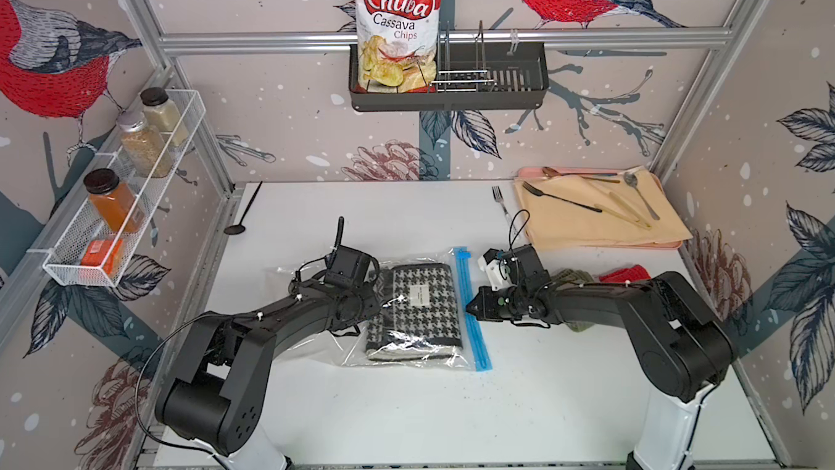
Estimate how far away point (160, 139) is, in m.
0.798
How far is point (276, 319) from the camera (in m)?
0.557
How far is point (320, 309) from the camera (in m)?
0.646
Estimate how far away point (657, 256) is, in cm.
108.8
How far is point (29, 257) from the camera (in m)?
0.637
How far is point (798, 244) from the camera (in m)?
0.810
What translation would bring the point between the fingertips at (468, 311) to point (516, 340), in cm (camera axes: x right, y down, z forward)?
9.3, 4.9, -5.5
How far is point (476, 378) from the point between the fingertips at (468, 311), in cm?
15.0
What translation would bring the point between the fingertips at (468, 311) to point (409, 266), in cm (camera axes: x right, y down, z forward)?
-13.1, -9.5, 3.6
